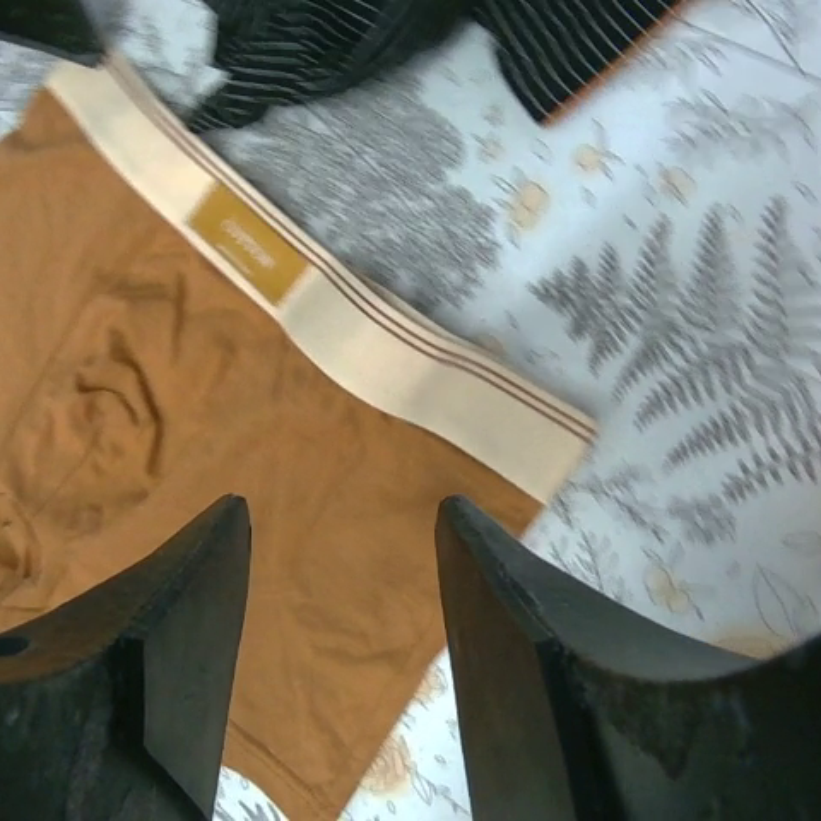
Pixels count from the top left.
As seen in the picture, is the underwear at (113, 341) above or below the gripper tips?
The underwear at (113, 341) appears above the gripper tips in the picture.

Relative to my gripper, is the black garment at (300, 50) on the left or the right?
For the black garment at (300, 50), it's left.

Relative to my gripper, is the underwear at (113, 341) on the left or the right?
For the underwear at (113, 341), it's left.

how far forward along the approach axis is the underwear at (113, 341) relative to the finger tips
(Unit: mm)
That'd be 158mm.

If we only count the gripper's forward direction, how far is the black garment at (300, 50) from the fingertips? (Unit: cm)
Approximately 20.0cm.

